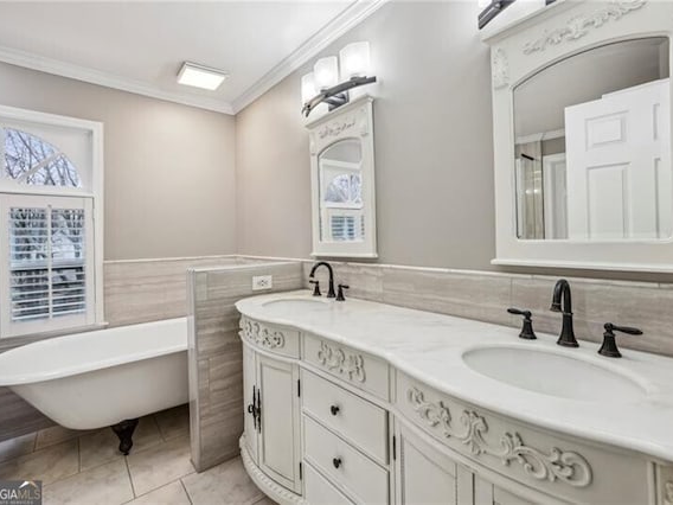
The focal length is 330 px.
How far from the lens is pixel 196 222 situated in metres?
3.15

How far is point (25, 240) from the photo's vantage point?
93.0 inches

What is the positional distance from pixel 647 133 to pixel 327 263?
5.05ft

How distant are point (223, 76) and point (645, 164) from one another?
9.08 ft

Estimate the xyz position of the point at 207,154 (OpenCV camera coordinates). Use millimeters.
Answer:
(-1223, -934, 3199)

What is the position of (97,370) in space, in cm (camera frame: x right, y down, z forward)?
(-134, 66, 190)

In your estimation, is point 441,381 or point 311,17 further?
point 311,17

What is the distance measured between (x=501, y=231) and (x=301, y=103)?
175 centimetres

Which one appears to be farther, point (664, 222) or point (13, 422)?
point (13, 422)

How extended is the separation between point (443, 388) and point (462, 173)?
0.99m

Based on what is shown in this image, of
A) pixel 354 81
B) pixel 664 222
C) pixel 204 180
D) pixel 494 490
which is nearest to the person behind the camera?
pixel 494 490

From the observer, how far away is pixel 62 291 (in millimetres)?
2505

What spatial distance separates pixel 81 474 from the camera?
1.91m

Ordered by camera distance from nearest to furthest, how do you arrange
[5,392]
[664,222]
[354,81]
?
[664,222] → [354,81] → [5,392]

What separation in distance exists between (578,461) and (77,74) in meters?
3.57

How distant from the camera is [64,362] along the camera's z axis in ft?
7.76

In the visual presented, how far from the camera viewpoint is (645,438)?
536mm

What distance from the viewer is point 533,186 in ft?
4.00

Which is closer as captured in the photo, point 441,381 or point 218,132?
point 441,381

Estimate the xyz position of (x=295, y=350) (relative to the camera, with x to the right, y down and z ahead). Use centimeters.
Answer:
(-18, 43, 144)

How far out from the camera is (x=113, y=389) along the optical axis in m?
1.98

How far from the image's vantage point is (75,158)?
8.65 ft

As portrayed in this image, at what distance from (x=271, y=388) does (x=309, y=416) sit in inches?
10.9
